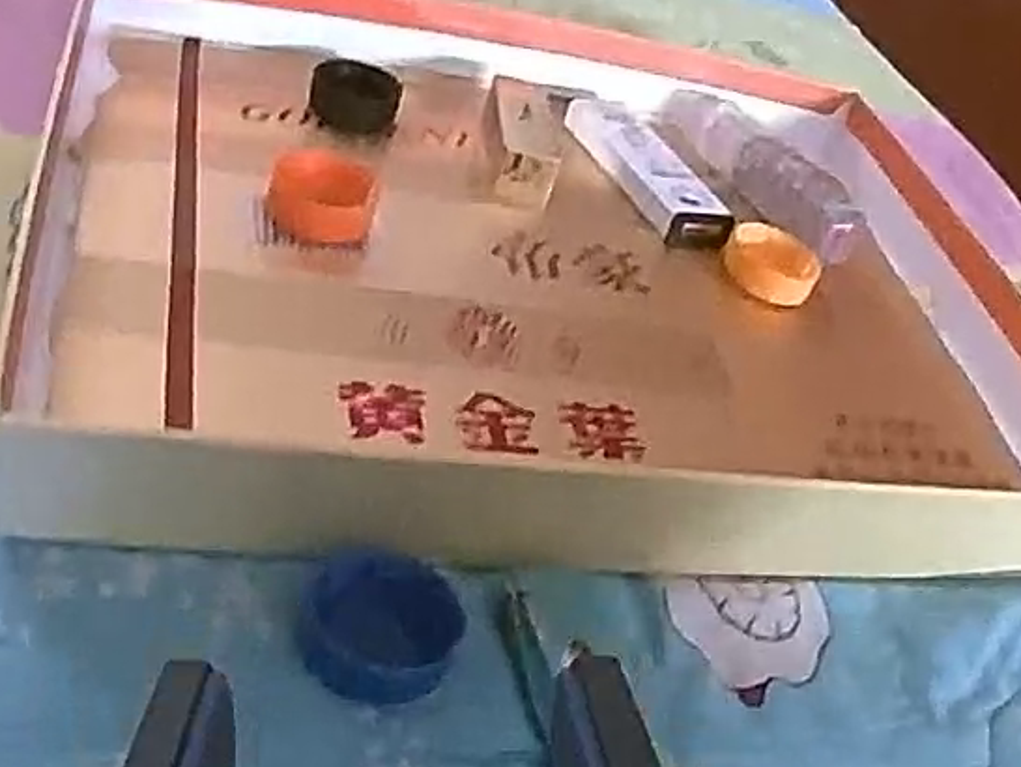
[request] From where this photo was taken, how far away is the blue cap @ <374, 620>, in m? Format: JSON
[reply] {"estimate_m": 0.215}
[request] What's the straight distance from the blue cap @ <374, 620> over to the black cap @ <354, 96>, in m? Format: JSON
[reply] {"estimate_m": 0.198}
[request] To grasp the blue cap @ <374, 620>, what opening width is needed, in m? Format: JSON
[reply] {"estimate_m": 0.030}
